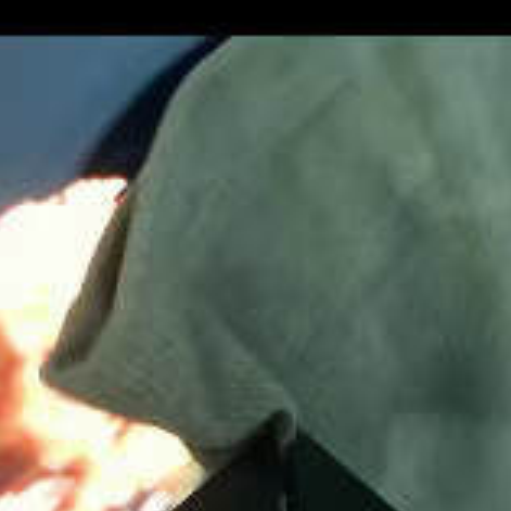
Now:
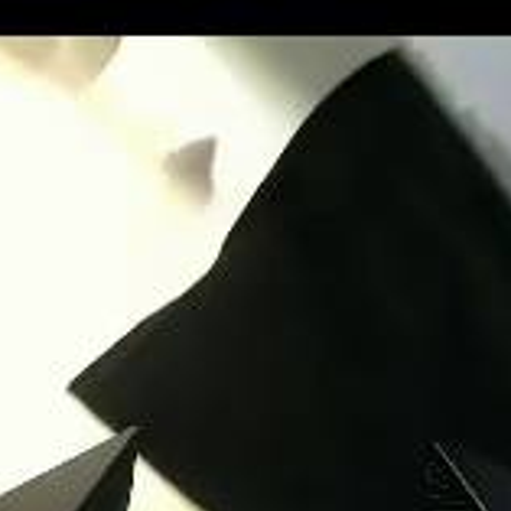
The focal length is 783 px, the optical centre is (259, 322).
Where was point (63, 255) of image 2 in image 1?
out of view
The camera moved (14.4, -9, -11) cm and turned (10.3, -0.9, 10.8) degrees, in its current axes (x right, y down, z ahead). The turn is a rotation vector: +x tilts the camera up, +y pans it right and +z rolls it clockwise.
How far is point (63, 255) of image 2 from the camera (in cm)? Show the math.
Match in image 1: out of view, so can't triangulate
Depth by eye: about 29.1 cm
